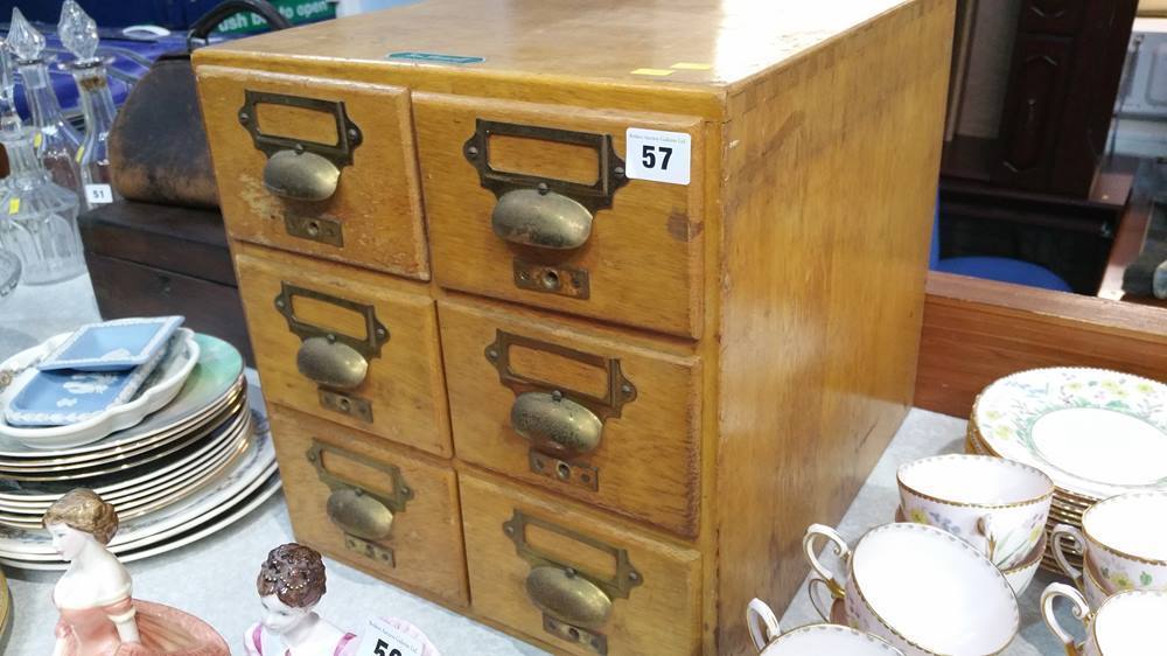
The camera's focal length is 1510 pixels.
From the camera, how far is the white teacup at column 920, row 591? Give it in metres.
The white teacup at column 920, row 591 appears at a camera distance of 0.791 m.
I want to know how far the wooden drawer at column 560, row 217 is from the camera. Give it in metres.
The wooden drawer at column 560, row 217 appears at a camera distance of 0.678 m.
depth of the surface at column 93, row 546
Give it in metres.
The surface at column 93, row 546 has a depth from the camera of 0.712 m.
Depth estimate for the lady figurine with blonde hair at column 110, row 594, please. Give it in metres.
Looking through the camera, the lady figurine with blonde hair at column 110, row 594 is about 0.712 m away.
Estimate depth: the surface at column 15, row 553. Give it in metres.
The depth at the surface at column 15, row 553 is 0.893 m.
dist the white teacup at column 920, row 591 to the wooden drawer at column 560, row 217? Give it in metres.
The white teacup at column 920, row 591 and the wooden drawer at column 560, row 217 are 0.288 m apart.
If I'm looking through this camera, how far away is the surface at column 565, row 265? Give it in metres.
Looking through the camera, the surface at column 565, row 265 is about 0.702 m away.
